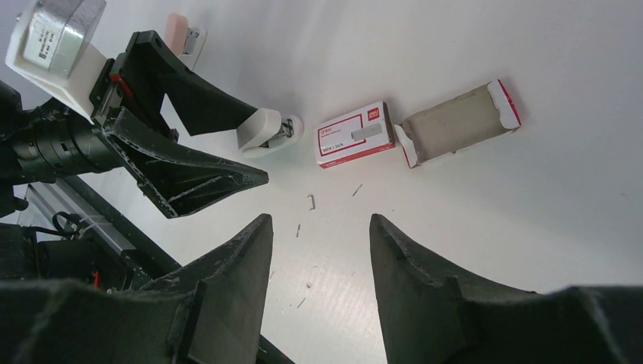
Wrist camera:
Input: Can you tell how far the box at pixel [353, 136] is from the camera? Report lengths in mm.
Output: 264 millimeters
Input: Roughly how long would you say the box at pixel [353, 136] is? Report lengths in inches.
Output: 2.6 inches
